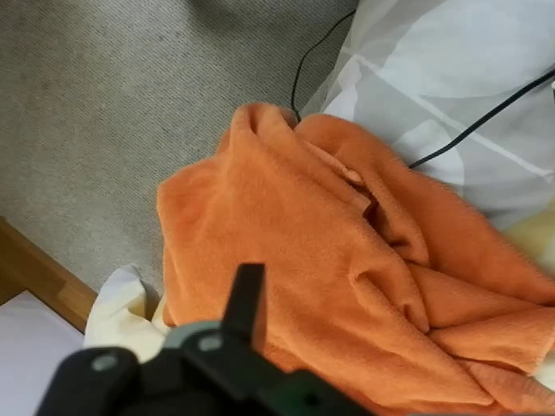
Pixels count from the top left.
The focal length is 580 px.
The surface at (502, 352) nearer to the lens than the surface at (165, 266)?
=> yes
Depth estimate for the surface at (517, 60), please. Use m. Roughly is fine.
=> approx. 0.48 meters
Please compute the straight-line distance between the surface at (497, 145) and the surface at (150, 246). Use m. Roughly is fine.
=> approx. 1.03 meters
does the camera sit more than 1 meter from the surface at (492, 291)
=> no
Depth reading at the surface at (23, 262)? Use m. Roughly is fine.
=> approx. 1.48 meters
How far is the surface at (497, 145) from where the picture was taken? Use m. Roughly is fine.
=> approx. 0.50 meters
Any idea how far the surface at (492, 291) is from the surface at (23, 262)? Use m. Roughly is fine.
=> approx. 1.26 meters
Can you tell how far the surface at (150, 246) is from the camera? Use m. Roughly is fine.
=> approx. 1.39 meters
